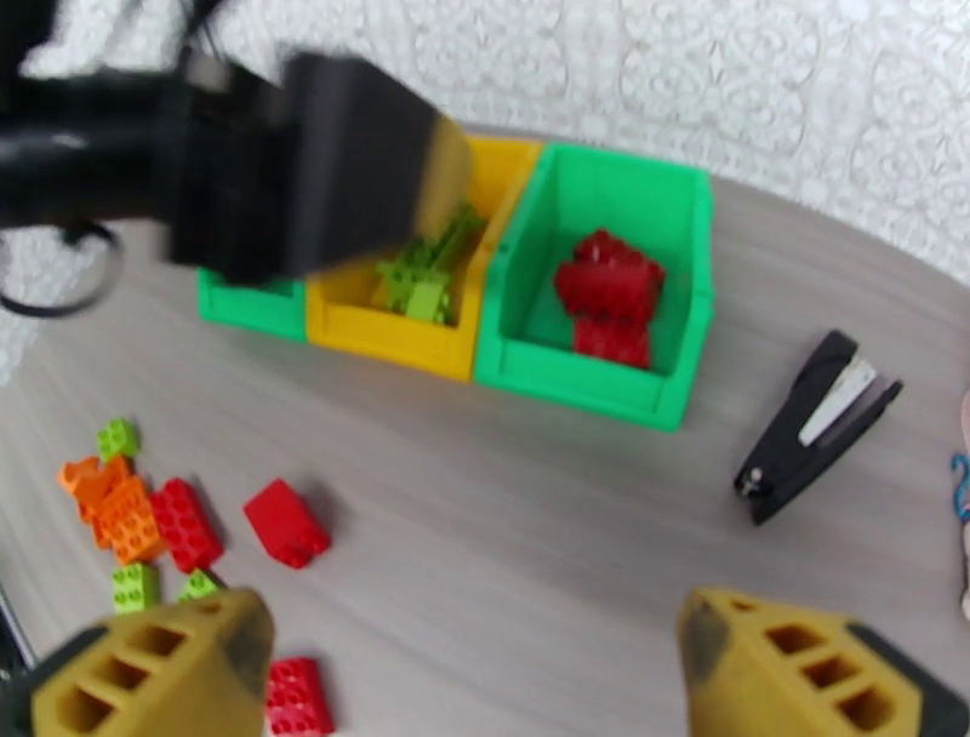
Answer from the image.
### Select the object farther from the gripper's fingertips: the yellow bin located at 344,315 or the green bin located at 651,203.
The green bin.

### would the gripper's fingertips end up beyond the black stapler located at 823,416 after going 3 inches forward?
No.

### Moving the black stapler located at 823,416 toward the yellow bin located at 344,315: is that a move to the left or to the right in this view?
Left.

